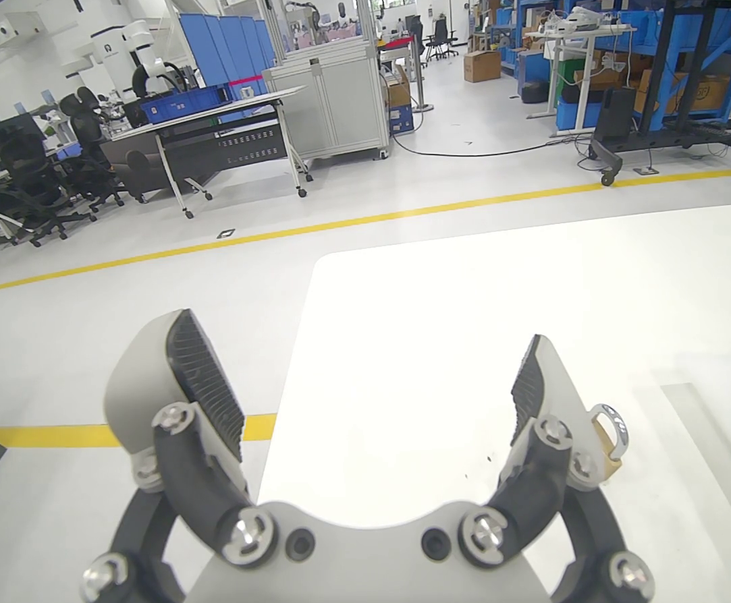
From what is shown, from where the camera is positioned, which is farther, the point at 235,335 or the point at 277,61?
the point at 277,61

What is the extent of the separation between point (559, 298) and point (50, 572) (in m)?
1.623

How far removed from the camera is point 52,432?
1342 mm

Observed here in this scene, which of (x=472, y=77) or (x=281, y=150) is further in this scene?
(x=472, y=77)

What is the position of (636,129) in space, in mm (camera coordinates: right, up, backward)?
(2028, 1303, -2294)

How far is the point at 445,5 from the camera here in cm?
593.0

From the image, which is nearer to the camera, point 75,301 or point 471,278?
point 471,278

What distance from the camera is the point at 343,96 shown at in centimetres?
290.1

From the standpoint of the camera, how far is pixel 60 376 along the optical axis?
1.614m

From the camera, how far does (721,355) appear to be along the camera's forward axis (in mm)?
285

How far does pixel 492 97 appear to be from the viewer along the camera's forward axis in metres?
4.197

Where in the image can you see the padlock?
(611,437)

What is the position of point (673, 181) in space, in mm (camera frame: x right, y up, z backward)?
(1874, 737, -1825)

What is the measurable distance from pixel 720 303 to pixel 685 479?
23.7 cm

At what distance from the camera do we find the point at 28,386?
161.1cm

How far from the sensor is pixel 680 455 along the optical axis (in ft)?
0.764

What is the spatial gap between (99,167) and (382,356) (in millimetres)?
4614

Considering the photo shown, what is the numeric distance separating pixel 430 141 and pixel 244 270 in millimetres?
2359
